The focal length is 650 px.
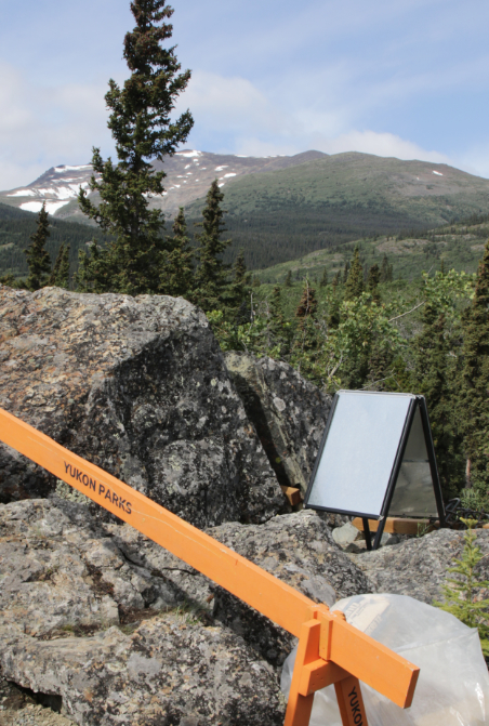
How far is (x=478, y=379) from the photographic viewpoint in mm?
42200

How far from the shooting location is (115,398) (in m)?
6.56

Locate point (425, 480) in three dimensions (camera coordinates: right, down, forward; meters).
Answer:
(2.52, 1.65, 9.20)

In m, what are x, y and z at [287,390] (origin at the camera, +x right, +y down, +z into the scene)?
(0.59, 0.39, 9.19)

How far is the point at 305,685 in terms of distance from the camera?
2.87 meters

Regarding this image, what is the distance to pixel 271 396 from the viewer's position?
9017 millimetres

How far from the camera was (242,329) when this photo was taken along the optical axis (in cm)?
1758

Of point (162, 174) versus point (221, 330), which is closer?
point (221, 330)

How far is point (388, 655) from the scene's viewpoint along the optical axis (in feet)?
8.77

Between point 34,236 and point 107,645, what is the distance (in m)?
57.7

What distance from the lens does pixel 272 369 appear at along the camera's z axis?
30.0 ft

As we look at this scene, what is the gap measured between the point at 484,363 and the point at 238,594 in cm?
4416

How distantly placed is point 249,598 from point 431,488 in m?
6.60

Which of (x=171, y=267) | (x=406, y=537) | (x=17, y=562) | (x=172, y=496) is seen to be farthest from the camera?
(x=171, y=267)

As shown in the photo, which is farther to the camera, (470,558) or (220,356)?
(220,356)

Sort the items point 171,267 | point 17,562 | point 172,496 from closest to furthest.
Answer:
point 17,562, point 172,496, point 171,267

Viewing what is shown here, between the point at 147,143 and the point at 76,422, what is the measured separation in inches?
884

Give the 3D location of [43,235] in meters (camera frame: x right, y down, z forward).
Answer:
(-17.88, -11.32, 58.06)

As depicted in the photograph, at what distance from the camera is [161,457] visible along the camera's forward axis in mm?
6605

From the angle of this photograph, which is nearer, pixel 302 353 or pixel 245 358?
pixel 245 358

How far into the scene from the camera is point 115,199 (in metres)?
26.6

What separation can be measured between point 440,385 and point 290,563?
3850cm

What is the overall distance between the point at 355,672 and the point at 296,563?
2.22m
